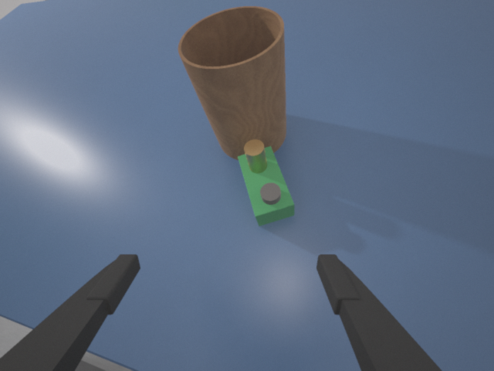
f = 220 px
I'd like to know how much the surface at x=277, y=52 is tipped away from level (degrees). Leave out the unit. 90
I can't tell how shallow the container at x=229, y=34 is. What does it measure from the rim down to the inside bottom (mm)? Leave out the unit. 103
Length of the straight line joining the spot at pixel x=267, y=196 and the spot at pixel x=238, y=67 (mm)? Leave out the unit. 98
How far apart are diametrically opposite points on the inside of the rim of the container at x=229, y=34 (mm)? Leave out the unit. 78
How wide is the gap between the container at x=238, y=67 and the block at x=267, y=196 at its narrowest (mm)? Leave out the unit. 5
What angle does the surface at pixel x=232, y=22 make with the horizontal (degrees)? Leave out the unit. 90
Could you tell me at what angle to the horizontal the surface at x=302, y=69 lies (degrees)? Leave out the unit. 0
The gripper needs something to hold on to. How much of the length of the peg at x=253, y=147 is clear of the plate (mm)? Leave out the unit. 28
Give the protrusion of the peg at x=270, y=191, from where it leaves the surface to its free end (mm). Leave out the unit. 8
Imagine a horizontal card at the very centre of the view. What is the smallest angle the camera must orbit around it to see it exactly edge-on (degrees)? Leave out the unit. 59
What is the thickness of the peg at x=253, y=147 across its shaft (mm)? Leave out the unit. 17
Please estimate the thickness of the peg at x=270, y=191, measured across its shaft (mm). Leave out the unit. 17
